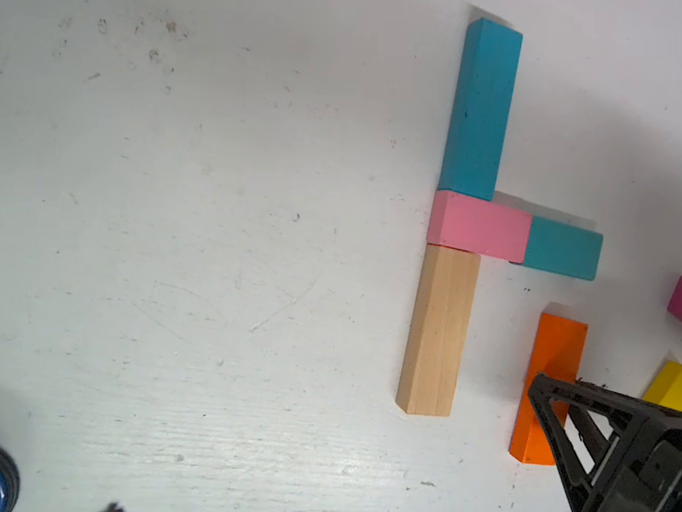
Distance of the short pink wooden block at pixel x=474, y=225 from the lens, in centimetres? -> Approx. 27.5 centimetres.
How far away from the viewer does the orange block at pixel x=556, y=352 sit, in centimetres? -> Approx. 32.2 centimetres.
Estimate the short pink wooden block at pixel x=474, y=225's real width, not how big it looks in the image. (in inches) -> Approx. 1.1 inches.
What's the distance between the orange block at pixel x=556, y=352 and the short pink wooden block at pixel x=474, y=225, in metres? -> Approx. 0.109 metres.
